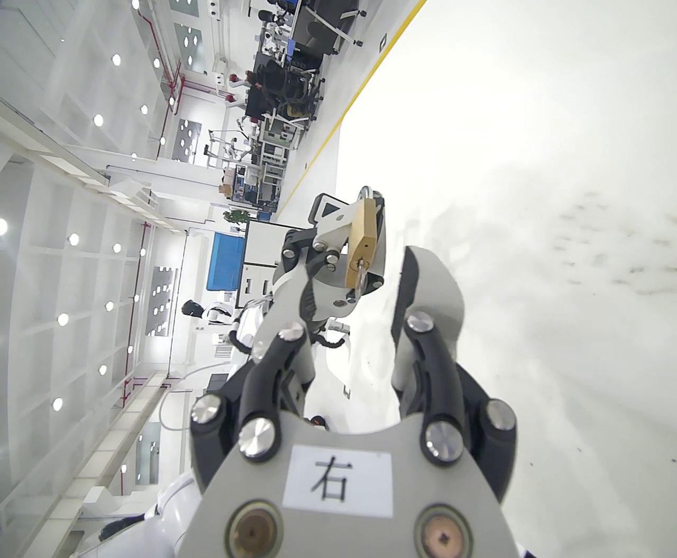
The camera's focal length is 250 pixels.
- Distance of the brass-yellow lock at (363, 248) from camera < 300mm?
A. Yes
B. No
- A
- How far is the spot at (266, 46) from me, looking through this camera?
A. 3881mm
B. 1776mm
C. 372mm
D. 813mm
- A
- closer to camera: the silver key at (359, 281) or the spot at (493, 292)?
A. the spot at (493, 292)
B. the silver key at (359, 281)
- B
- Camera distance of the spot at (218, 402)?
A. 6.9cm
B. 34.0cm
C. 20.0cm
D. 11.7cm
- A
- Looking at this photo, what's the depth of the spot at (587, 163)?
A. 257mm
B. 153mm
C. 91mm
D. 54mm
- B
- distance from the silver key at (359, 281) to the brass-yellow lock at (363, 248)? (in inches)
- 1.1in
